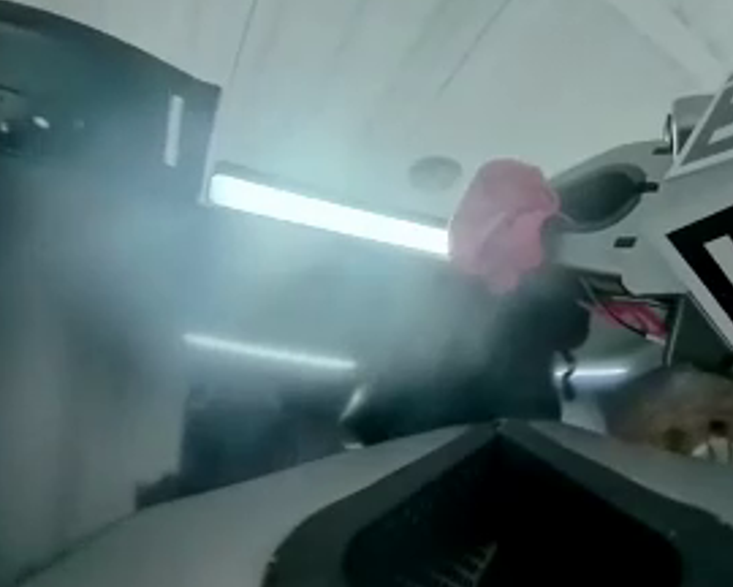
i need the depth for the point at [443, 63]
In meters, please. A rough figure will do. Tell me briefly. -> Its depth is about 1.3 m.
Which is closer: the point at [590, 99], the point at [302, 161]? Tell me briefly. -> It looks like the point at [590, 99] is nearer.
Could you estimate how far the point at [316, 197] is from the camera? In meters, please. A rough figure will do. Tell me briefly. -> It's roughly 1.5 m from the lens.
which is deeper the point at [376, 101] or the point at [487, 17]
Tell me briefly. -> I think the point at [376, 101].
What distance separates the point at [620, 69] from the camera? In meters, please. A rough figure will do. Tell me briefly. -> The camera is 1.2 m from the point at [620, 69].
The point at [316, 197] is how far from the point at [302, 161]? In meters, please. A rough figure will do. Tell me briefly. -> They're about 0.5 m apart.
